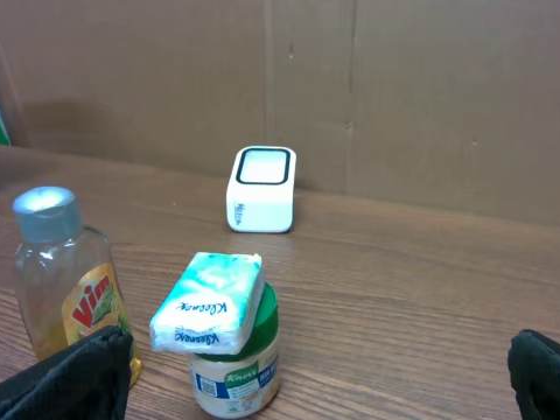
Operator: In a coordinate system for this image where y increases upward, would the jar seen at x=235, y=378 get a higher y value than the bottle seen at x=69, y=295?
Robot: No
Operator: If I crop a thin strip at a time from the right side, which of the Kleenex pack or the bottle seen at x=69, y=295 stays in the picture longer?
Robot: The bottle
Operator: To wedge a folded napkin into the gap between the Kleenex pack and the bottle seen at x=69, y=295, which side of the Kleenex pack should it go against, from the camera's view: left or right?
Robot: Left
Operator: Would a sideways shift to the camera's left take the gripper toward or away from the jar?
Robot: Toward
